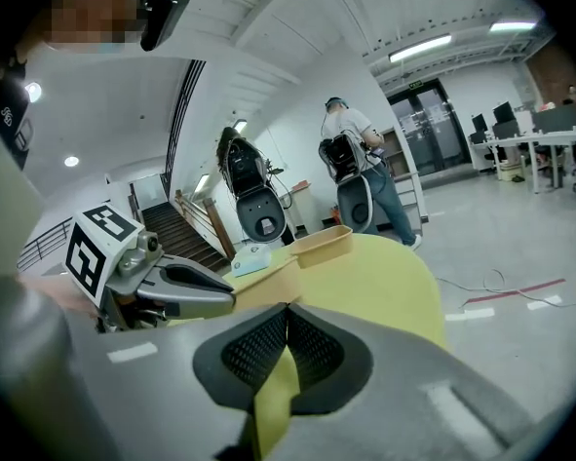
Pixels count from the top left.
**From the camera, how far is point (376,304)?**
0.5 feet

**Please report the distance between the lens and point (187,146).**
7.6 feet

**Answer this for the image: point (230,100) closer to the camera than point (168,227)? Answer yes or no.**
yes

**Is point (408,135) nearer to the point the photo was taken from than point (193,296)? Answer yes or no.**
no

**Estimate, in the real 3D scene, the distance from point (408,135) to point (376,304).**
15.8 feet

